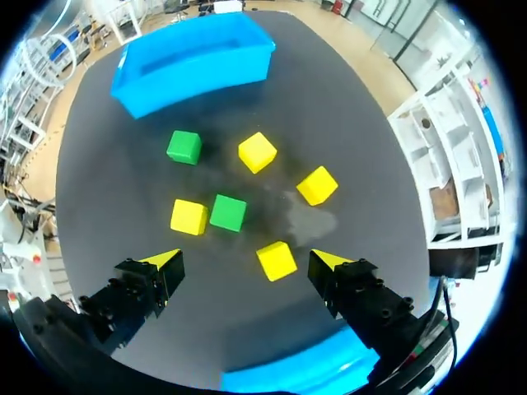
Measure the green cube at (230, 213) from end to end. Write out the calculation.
Physical size ≈ 3.0 cm
Opposite edges: (212, 208), (243, 217)
Apparent size = √((243 - 212)² + (217 - 208)²) = 32 px
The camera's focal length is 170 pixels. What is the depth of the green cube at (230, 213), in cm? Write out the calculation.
Distance = focal length × physical size / apparent size = 170 × 3.0 / 32 = 15.9 cm
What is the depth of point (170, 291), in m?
0.080
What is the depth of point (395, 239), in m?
0.190
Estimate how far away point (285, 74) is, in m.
0.235
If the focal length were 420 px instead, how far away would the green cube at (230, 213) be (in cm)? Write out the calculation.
Distance = focal length × physical size / apparent size = 420 × 3.0 / 32 = 39.4 cm
